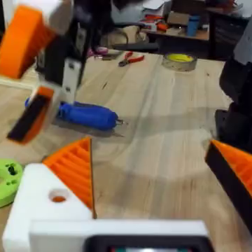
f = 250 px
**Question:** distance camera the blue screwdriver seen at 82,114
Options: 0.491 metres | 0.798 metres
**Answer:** 0.491 metres

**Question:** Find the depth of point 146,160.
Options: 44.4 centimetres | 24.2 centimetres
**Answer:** 44.4 centimetres

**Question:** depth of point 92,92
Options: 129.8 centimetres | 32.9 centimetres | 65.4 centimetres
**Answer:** 65.4 centimetres

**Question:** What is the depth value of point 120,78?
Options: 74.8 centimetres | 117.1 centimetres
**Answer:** 74.8 centimetres

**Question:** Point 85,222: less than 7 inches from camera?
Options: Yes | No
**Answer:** Yes

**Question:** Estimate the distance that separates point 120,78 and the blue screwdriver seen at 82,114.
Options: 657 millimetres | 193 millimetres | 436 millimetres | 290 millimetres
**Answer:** 290 millimetres

